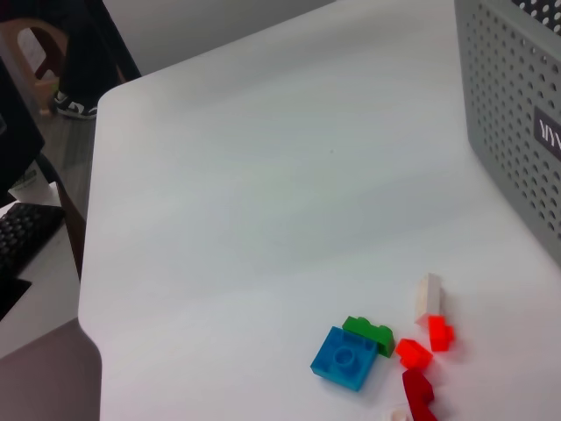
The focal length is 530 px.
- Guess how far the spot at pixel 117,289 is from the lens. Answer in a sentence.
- The estimated depth of the spot at pixel 117,289 from the camera is 0.450 m.
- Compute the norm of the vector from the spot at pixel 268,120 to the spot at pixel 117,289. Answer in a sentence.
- In the real scene, the spot at pixel 268,120 and the spot at pixel 117,289 are separated by 0.233 m, point to point.
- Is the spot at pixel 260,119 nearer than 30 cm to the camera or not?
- No.
